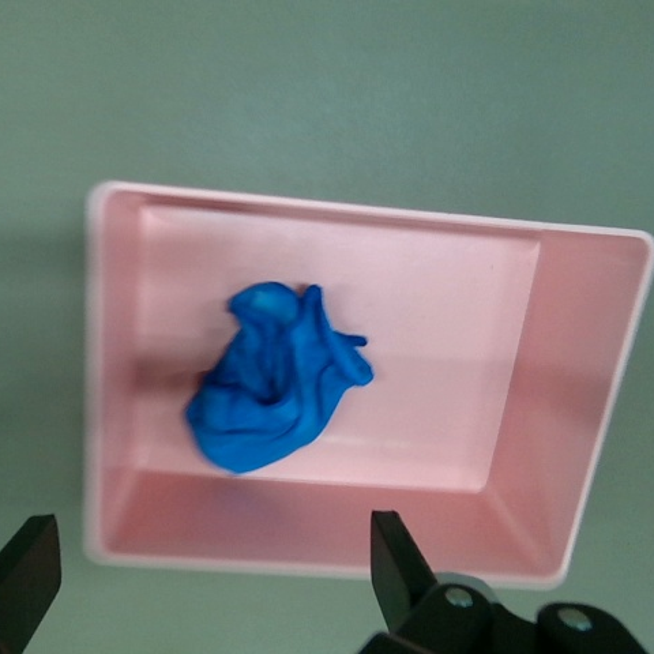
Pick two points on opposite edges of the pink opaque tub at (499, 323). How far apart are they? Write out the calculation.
Physical size ~ 32.0 cm
Edges: (87, 370), (611, 407)
Size in the image = sqrt((611 - 87)**2 + (407 - 370)**2) = 525 px
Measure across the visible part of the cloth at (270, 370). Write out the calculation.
Physical size ~ 14.2 cm
Edges: (199, 446), (324, 314)
Size in the image = sqrt((324 - 199)**2 + (446 - 314)**2) = 182 px
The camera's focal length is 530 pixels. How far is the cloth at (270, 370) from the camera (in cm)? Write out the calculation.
Distance from the camera = focal length * physical size / size in the image = 530 * 14.2 / 182 = 41.4 cm
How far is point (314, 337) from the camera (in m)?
0.387
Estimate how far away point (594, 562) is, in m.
0.469
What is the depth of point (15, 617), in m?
0.121
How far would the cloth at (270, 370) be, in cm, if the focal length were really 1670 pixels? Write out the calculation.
Distance from the camera = focal length * physical size / size in the image = 1670 * 14.2 / 182 = 130.3 cm
